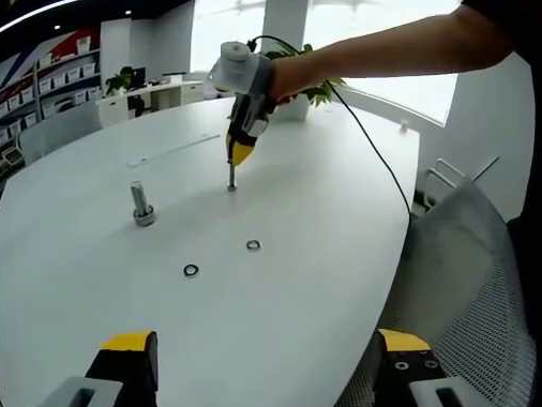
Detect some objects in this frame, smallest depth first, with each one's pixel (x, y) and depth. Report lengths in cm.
- metal ring: [190, 270]; 26.5 cm
- green potted plant: [298, 107]; 81.9 cm
- white cabinet: [110, 110]; 190.7 cm
- green potted plant: [118, 84]; 209.8 cm
- white desk: [167, 95]; 260.9 cm
- white cabinet: [190, 94]; 277.1 cm

